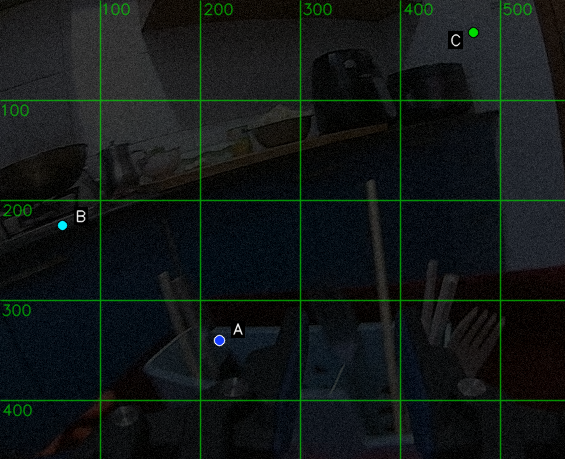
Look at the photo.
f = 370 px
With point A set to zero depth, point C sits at 90.6 cm.
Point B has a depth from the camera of 58.3 cm.
